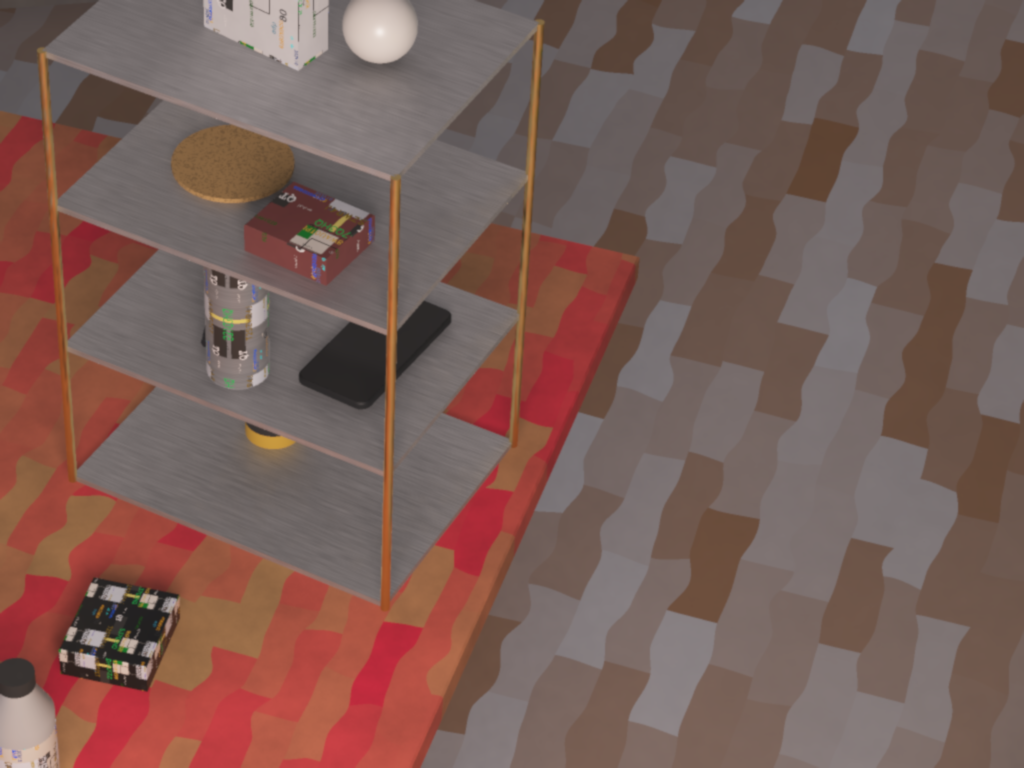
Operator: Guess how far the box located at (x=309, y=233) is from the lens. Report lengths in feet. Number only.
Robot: 7.7
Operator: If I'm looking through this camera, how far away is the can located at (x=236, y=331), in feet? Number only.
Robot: 7.9
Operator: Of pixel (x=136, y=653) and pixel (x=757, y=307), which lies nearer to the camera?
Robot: pixel (x=136, y=653)
